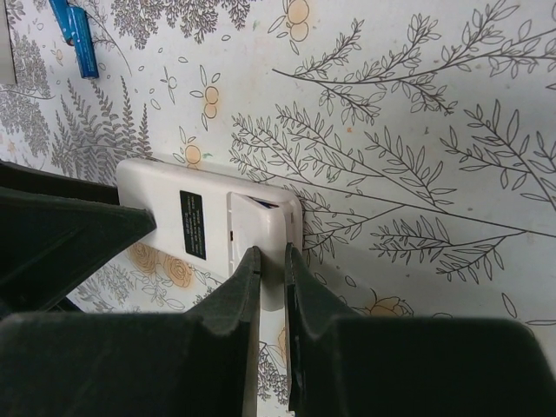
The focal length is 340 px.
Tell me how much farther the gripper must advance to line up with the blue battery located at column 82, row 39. It's 14.6 cm.
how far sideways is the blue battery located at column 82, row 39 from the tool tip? Just about 12.7 cm to the left.
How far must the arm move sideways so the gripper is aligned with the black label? Close to 4.3 cm to the left.
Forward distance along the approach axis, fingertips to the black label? Estimated 3.6 cm.
